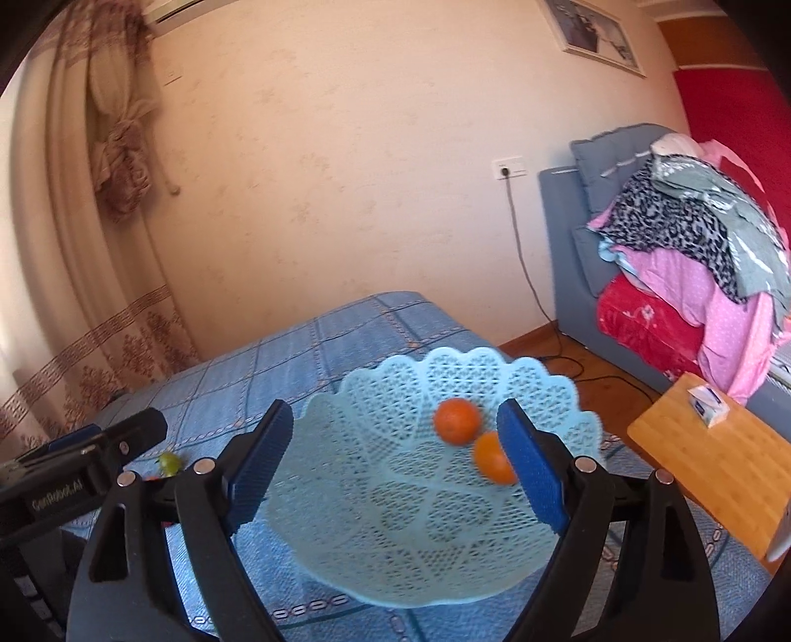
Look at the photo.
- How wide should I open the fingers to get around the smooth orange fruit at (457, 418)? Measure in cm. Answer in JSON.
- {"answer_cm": 3.7}
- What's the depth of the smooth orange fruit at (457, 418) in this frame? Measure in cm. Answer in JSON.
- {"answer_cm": 21.8}
